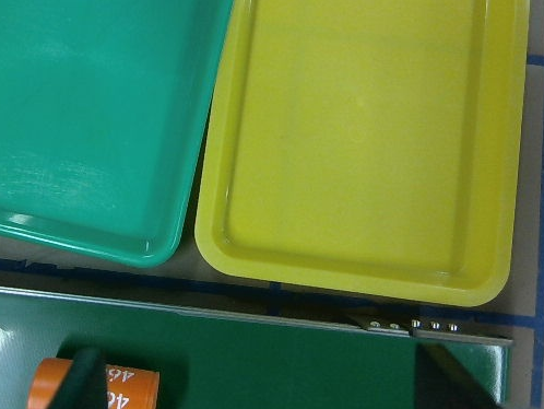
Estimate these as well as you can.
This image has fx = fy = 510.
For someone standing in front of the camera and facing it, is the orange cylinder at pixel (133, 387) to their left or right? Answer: right
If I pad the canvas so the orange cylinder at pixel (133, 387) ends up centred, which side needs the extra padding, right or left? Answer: left
